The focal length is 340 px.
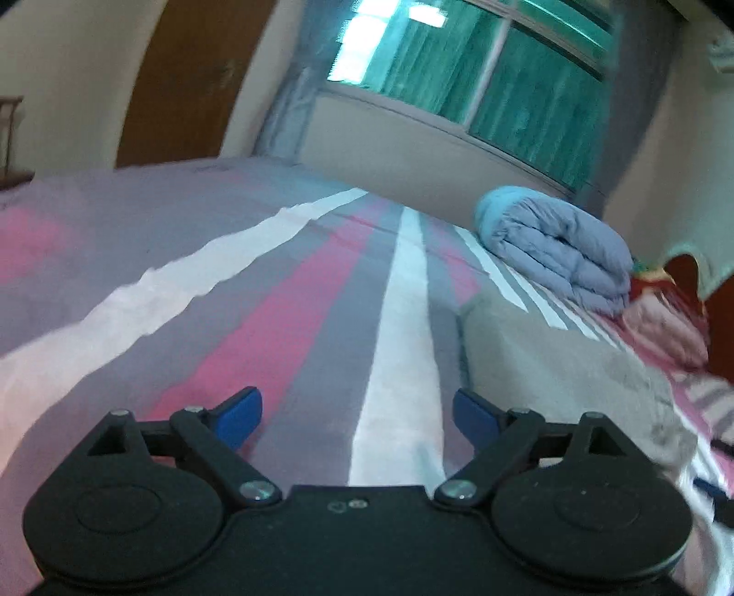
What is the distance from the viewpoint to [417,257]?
0.558 m

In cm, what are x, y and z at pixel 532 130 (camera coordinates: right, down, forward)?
(96.3, -101.1, 154.0)

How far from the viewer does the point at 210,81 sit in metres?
1.397

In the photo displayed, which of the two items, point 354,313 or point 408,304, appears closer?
point 354,313

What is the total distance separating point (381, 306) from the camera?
1.117 ft

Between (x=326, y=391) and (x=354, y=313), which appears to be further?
(x=354, y=313)

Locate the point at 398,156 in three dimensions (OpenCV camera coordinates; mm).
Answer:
(193, -782, 1593)

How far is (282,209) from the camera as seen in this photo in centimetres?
54.7

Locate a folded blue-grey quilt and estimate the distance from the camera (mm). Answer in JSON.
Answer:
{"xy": [560, 248], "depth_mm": 873}

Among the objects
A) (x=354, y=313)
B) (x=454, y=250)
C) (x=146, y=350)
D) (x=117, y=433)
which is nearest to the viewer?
(x=117, y=433)

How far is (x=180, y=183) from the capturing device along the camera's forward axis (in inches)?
19.26

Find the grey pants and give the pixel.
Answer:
[560,367]

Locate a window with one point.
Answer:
[482,69]

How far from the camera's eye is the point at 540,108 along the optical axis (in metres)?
1.482

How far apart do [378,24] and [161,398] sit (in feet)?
6.647

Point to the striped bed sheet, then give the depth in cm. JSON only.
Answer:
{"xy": [285, 312], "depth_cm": 26.5}

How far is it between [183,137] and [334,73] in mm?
896

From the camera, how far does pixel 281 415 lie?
16.7 centimetres

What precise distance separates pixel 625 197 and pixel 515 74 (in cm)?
97.1

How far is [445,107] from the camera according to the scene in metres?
1.538

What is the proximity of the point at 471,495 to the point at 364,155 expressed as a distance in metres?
1.742
